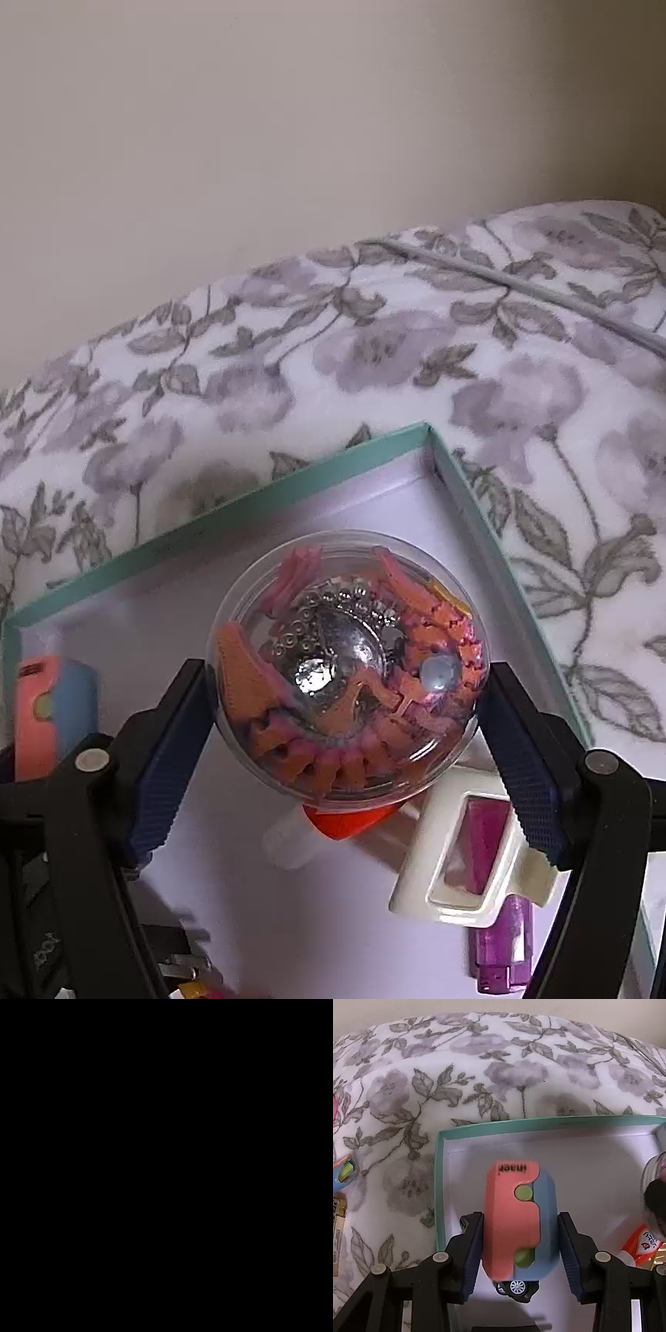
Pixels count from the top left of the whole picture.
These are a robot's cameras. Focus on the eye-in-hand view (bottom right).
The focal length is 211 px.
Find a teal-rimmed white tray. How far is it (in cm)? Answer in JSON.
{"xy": [547, 1121], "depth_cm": 17.1}
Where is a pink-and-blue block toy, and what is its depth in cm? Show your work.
Location: (518, 1216)
Edges: (484, 1222), (557, 1222)
Size in the image = 557 - 484 = 73 px
Physical size ~ 4.0 cm
Depth = focal length * physical size / size in the image = 211 * 4.0 / 73 = 11.6 cm
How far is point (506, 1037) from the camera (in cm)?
25.0
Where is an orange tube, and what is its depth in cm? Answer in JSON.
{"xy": [643, 1243], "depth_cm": 14.0}
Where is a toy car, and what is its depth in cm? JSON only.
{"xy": [518, 1287], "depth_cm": 11.4}
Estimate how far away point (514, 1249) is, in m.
0.103
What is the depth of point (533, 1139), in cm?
18.7
